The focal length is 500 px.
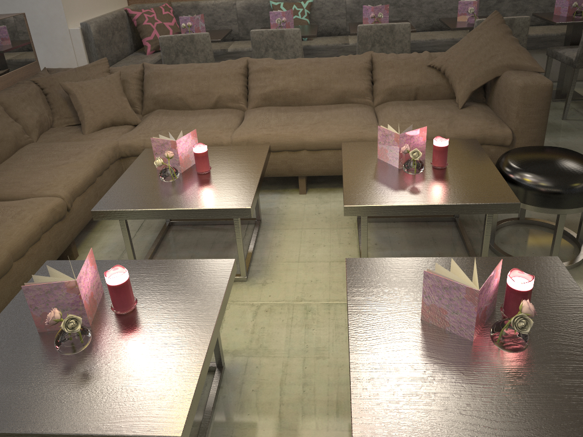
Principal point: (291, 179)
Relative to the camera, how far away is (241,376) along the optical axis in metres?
1.74

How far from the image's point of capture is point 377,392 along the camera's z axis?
1142 mm

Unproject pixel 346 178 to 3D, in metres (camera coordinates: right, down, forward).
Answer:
(0.23, 0.00, 2.15)

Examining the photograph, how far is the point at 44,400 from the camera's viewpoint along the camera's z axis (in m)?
1.18

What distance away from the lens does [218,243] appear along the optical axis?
2.51 metres

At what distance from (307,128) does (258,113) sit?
42 cm

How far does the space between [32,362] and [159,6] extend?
414 cm

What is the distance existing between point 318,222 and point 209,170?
68cm

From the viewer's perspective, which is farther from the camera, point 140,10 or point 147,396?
point 140,10

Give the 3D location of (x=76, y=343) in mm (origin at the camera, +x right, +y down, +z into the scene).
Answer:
(-553, 423, 1295)

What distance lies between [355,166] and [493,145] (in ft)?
2.97

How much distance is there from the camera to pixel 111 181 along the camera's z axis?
9.01 ft

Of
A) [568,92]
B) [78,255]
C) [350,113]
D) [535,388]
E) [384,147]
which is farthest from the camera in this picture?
[568,92]

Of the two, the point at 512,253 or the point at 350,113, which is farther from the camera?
the point at 350,113

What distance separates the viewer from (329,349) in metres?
1.83

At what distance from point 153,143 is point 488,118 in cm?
176

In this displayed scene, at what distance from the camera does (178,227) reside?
268 centimetres

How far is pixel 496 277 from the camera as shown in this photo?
4.25 feet

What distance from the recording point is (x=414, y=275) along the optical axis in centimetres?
152

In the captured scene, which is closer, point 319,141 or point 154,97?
point 319,141

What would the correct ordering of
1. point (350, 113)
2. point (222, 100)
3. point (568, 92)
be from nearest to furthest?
point (350, 113), point (222, 100), point (568, 92)

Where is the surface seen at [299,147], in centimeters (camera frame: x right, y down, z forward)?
(4, -17, 276)

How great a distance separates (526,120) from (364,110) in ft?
2.93
